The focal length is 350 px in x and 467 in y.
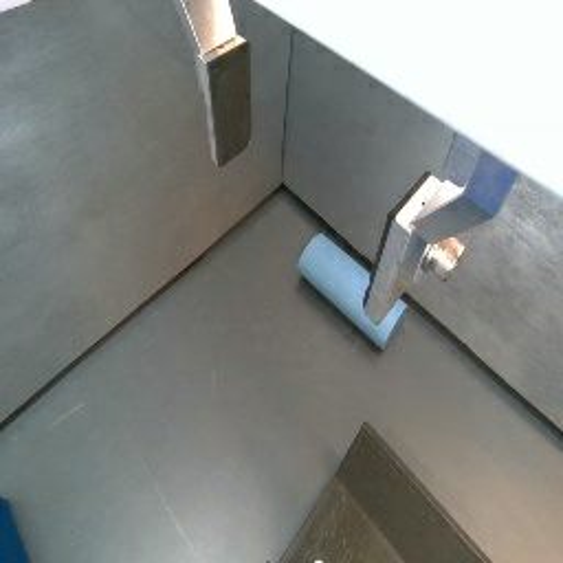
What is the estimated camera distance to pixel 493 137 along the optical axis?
64 millimetres

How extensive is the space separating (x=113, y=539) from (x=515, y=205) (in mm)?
378

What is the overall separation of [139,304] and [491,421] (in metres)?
0.32

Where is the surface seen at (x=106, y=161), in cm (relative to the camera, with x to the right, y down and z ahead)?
(-15.2, -8.3, 30.8)

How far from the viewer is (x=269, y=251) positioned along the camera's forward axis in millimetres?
372

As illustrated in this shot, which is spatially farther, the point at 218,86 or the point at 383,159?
the point at 383,159

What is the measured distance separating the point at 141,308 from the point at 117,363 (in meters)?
0.05

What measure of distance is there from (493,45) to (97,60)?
33.1 centimetres

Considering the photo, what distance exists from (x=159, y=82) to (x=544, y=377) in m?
0.39

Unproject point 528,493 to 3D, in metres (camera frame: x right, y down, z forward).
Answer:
(0.195, 0.121, 0.261)

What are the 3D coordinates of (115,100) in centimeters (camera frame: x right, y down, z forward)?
(-14.4, -12.5, 31.0)

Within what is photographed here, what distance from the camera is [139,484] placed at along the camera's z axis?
263 mm

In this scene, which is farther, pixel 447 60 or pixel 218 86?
pixel 218 86

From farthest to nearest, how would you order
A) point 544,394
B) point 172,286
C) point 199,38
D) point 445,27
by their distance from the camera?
1. point 172,286
2. point 544,394
3. point 199,38
4. point 445,27

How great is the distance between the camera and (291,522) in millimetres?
252

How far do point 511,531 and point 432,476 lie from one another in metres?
0.06

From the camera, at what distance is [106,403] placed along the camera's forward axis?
11.52 inches

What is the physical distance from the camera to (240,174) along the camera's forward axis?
1.244 ft

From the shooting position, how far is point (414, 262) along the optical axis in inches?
4.50

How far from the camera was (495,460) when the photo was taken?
0.894ft

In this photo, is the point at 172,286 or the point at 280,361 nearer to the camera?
the point at 280,361

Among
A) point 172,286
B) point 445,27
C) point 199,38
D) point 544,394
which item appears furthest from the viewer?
point 172,286

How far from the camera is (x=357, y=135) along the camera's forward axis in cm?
36.4
